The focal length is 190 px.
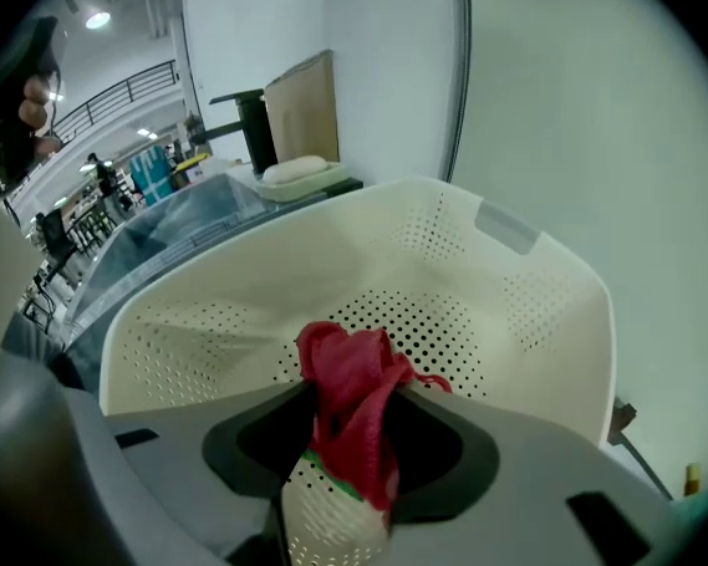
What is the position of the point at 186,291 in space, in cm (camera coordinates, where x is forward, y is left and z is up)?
(12.3, 13.8, -0.7)

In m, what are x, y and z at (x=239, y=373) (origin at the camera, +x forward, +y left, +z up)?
(0.182, 0.131, -0.104)

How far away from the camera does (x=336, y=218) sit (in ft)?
0.588

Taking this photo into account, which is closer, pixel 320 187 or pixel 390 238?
pixel 320 187

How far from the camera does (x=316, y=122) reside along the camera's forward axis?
270 millimetres

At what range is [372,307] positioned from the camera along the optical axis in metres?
0.253

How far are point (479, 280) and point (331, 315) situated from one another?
20.0cm

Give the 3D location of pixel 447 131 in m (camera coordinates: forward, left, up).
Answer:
(0.290, -0.185, 0.300)

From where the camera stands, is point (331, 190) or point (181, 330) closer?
point (181, 330)

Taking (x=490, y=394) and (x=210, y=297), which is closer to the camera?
(x=210, y=297)

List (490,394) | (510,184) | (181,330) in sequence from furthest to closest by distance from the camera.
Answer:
(510,184)
(490,394)
(181,330)

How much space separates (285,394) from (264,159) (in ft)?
1.411

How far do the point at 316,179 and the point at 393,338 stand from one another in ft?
0.726

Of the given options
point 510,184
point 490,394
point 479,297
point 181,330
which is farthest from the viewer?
point 510,184

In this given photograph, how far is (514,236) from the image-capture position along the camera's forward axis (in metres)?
0.166

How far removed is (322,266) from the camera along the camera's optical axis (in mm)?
206

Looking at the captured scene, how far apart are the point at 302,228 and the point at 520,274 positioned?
0.786 ft

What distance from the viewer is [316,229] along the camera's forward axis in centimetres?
17.2

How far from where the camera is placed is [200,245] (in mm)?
157

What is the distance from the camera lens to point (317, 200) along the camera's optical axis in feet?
0.720

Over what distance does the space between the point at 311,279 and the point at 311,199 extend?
9.8 centimetres

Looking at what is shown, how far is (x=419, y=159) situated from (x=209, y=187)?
563 millimetres

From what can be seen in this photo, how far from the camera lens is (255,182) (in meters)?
0.295
